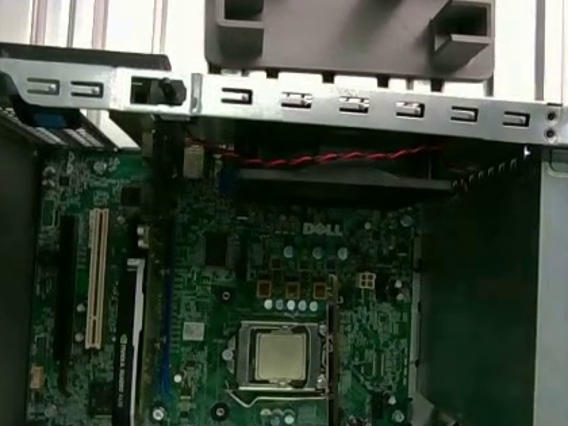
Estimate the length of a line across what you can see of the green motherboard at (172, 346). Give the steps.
True size ≈ 24.2 cm
Edges: (33, 338), (408, 360)
Size in the image = √((408 − 33)² + (360 − 338)²) = 376 px
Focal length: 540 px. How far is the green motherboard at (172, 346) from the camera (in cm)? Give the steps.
Depth = focal length × true size / size in the image = 540 × 24.2 / 376 = 34.8 cm
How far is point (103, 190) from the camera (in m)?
0.342
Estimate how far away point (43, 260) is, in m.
0.332
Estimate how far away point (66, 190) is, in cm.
33.9
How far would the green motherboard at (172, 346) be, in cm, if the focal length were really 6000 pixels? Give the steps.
Depth = focal length × true size / size in the image = 6000 × 24.2 / 376 = 386.2 cm
